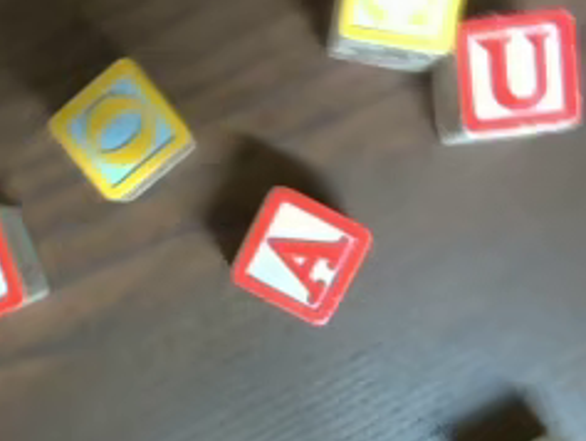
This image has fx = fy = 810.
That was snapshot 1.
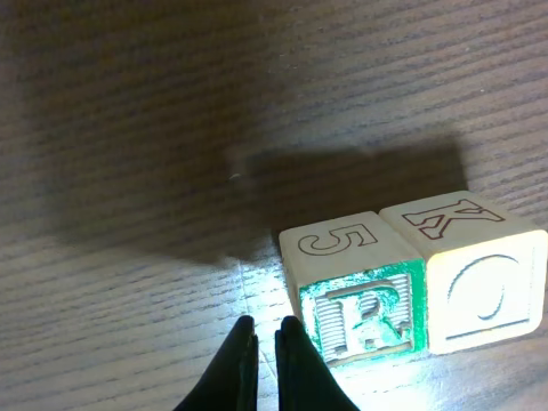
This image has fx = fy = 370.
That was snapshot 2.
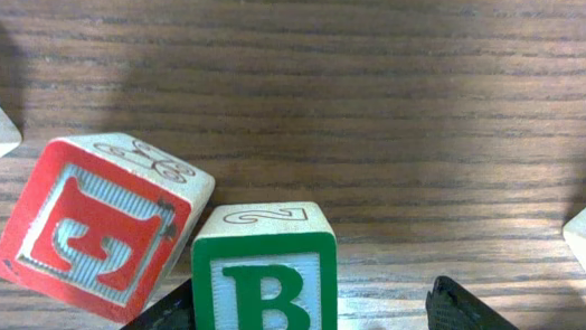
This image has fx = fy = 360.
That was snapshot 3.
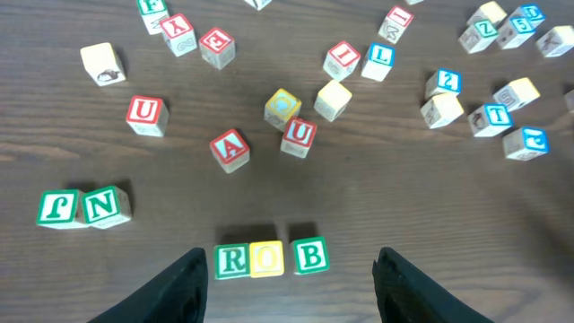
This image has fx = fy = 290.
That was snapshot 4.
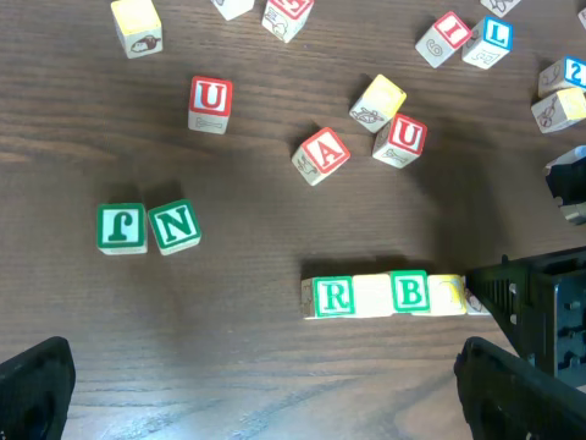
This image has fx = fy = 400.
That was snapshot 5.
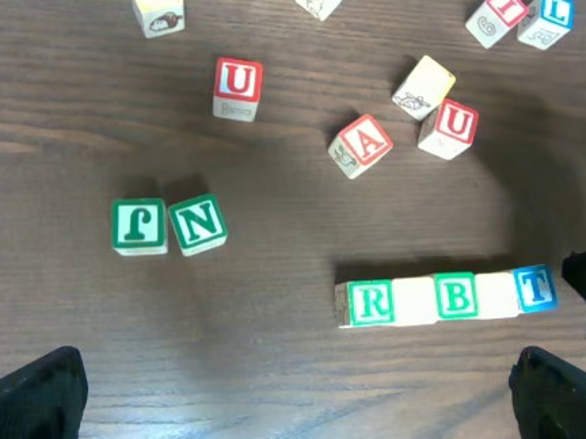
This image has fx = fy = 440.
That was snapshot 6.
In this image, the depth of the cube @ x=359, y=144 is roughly 298 mm.
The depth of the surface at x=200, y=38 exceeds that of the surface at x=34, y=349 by 64 mm.
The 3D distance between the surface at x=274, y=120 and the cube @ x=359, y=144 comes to 69 mm.
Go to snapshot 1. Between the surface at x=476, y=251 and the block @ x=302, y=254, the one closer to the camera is the block @ x=302, y=254.
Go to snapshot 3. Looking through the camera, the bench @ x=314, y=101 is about 101 mm away.
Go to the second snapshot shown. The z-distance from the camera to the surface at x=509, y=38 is 100 mm.
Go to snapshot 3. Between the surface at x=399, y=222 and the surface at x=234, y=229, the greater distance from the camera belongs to the surface at x=399, y=222.
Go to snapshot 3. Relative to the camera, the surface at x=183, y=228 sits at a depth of 74 mm.
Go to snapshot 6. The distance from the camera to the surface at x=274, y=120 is 325 mm.
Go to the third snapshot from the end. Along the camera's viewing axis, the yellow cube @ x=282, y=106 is 314 mm out.
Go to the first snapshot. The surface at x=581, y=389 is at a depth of 262 mm.
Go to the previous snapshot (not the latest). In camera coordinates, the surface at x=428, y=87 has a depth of 383 mm.
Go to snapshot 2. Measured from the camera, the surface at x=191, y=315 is 117 mm away.
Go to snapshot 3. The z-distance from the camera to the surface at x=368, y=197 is 105 mm.
